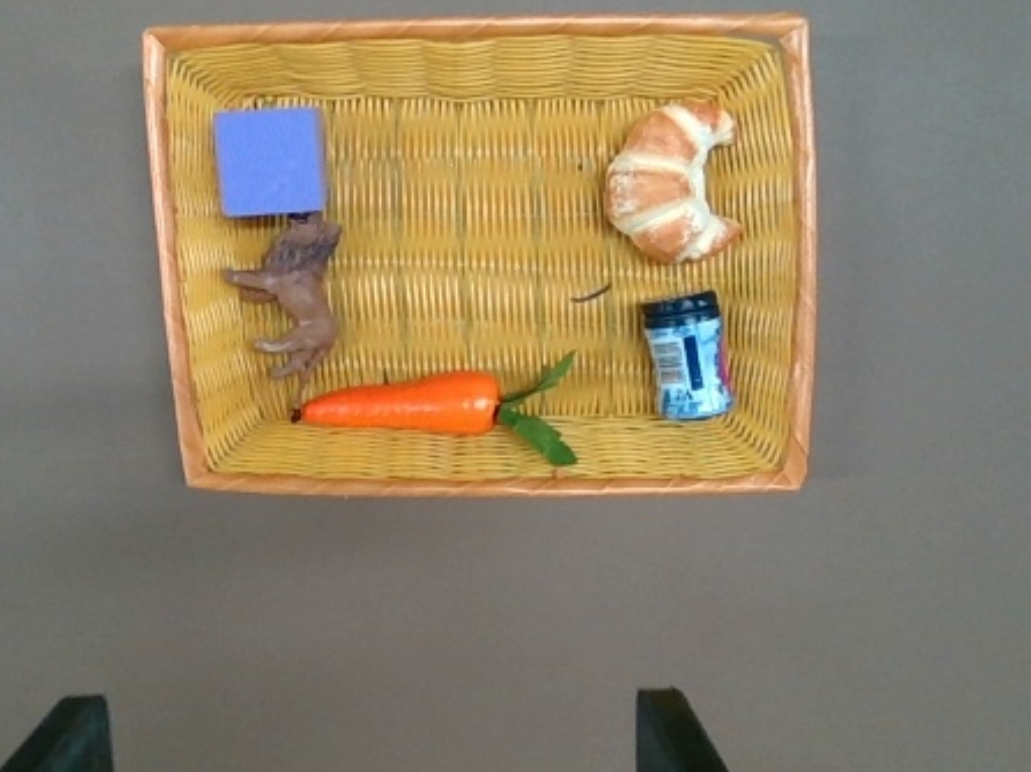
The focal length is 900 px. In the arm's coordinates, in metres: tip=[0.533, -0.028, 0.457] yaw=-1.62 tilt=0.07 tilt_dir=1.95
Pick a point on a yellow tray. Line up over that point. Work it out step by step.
Yellow tray: at (477, 31)
Spot straight below the gripper: (451, 378)
Offset right in the picture ≈ 0.018 m
Offset up in the picture ≈ 0.207 m
Picture right, in the arm's axes = (cos(yaw), sin(yaw)) = (cos(-1.62), sin(-1.62)) = (-0.049, -0.999)
Picture up, in the arm's axes = (-sin(yaw), cos(yaw)) = (0.999, -0.049)
Move = offset right × picture right + offset up × picture up = 0.018 × (-0.049, -0.999) + 0.207 × (0.999, -0.049) = (0.206, -0.028) m
Goal = tip + move = (0.533, -0.028) + (0.206, -0.028) = (0.739, -0.056) m
Length of the move = √(0.206² + (-0.028)²) = 0.208 m
Lined up before moving (within 0.02 m)? 0.208 ≥ 0.02, so no
